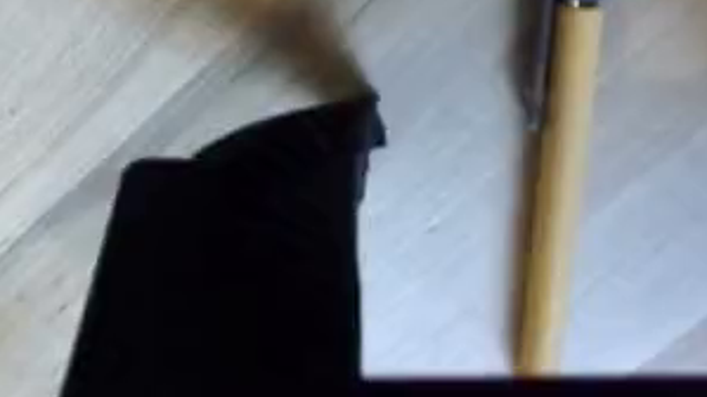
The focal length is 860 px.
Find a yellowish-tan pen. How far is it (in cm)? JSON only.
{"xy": [563, 86], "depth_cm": 19.3}
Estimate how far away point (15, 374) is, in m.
0.220
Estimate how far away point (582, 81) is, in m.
0.192
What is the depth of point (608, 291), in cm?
22.0
